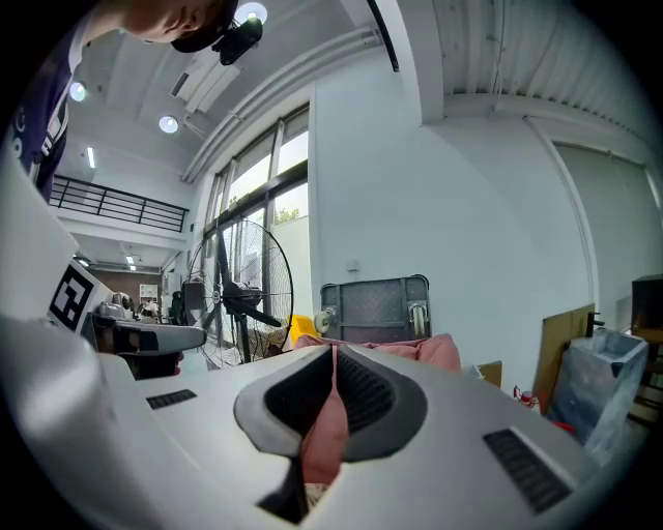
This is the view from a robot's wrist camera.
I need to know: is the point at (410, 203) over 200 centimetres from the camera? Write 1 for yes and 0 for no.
0
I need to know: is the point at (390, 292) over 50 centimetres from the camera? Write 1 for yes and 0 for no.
1
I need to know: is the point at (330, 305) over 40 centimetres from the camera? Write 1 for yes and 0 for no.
1
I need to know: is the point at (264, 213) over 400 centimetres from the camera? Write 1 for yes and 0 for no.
0
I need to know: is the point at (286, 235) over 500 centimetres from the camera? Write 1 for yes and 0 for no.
0
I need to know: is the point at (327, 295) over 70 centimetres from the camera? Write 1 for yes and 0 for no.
1
